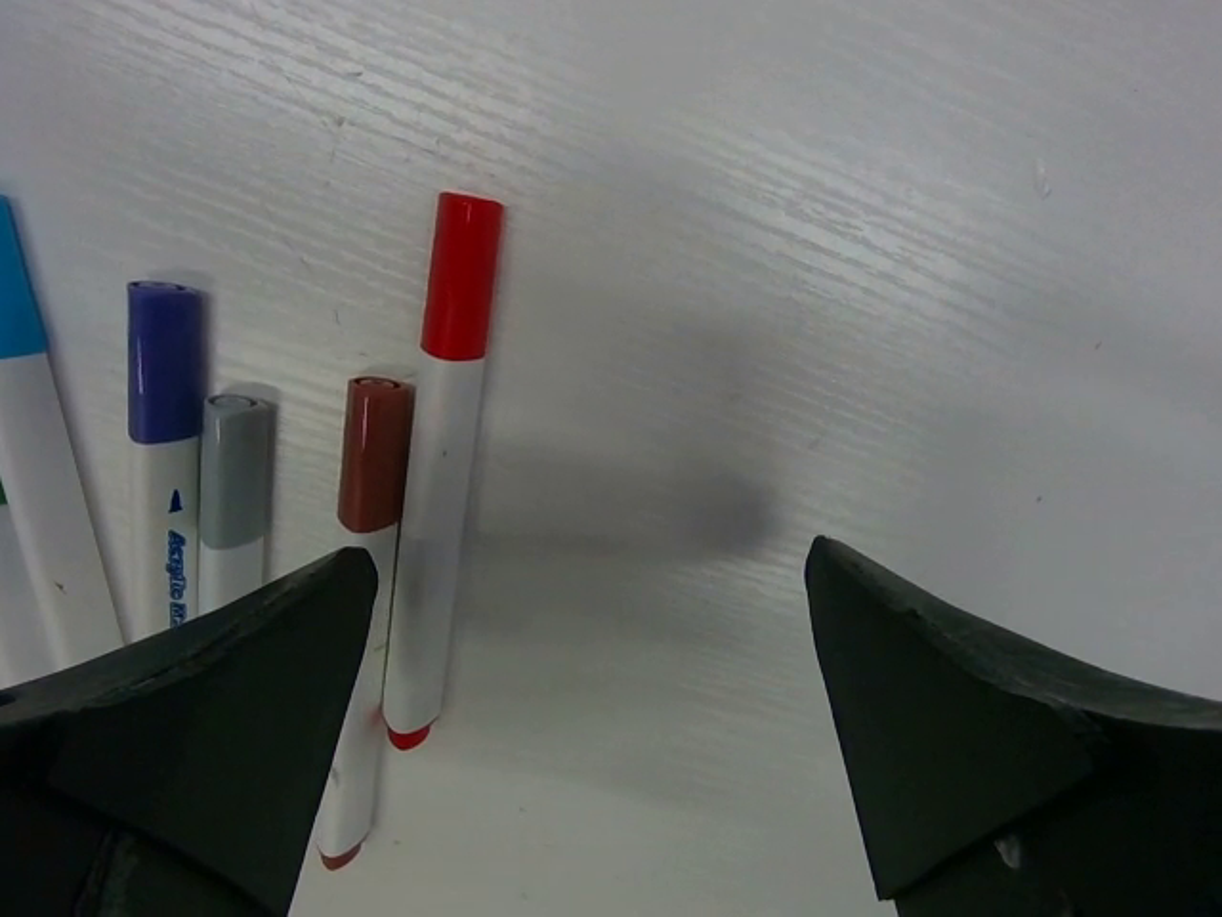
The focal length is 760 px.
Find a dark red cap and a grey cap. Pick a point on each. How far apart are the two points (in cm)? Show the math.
Dark red cap: pixel (464, 237), depth ≈ 14.1 cm
Grey cap: pixel (235, 449), depth ≈ 15.4 cm
Gap across the image ≈ 6.3 cm
Depth gap = 15.4 − 14.1 = 1.3 cm
Total distance = √(gap across the image² + depth gap²) = √(6.3² + 1.3²) = 6.4 cm
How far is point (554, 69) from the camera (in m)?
0.14
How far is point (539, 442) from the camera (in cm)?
16.2
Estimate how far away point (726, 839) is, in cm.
19.9
